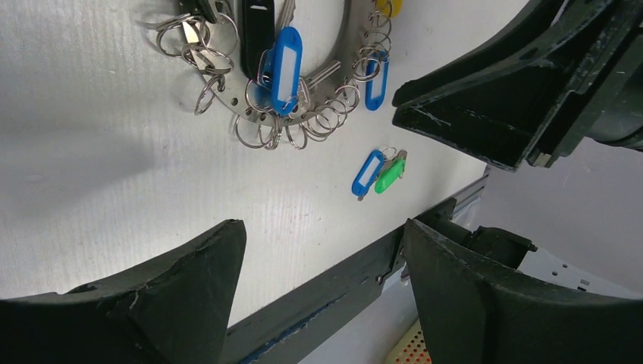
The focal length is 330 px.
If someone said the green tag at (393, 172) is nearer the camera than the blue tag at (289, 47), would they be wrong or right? wrong
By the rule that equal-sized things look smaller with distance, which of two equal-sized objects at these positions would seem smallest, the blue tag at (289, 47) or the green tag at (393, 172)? the green tag
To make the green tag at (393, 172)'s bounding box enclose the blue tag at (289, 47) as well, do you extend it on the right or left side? left
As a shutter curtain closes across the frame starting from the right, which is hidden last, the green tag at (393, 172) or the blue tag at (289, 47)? the blue tag
